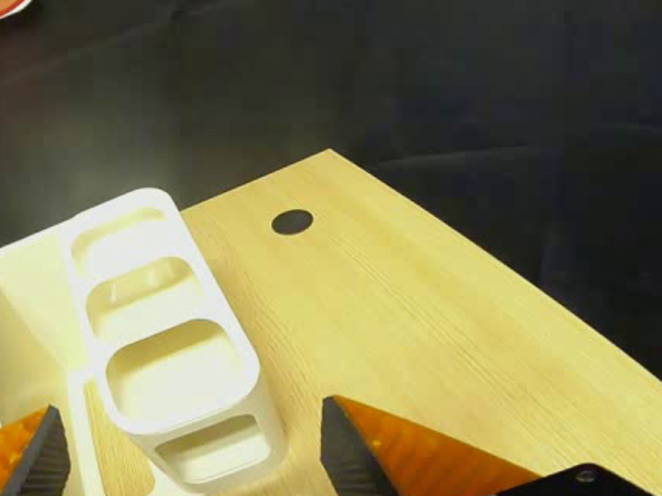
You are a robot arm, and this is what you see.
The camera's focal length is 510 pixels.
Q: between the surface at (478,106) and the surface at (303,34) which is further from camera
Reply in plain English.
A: That would be the surface at (478,106).
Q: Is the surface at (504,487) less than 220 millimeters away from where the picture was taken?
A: Yep.
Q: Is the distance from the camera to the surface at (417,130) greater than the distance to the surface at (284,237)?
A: Yep.
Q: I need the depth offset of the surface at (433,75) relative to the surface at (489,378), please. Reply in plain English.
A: By about 293 millimeters.
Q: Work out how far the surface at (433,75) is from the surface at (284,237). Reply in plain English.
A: Just about 368 millimeters.
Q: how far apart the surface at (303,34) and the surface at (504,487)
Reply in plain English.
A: It's about 636 millimeters.
